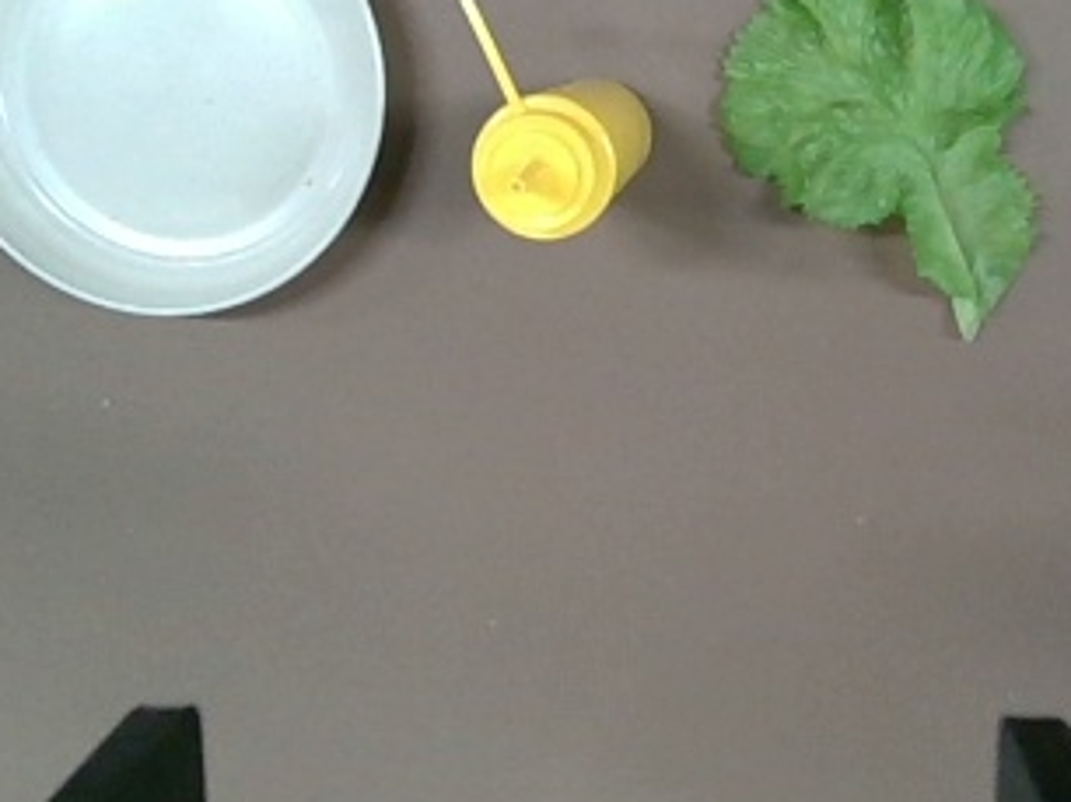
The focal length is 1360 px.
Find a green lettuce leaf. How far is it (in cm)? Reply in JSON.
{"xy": [876, 82], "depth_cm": 55.9}
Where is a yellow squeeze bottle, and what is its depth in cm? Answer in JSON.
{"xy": [558, 152], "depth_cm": 43.2}
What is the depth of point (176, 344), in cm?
60.7
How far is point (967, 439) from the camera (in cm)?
59.4
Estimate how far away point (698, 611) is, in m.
0.614
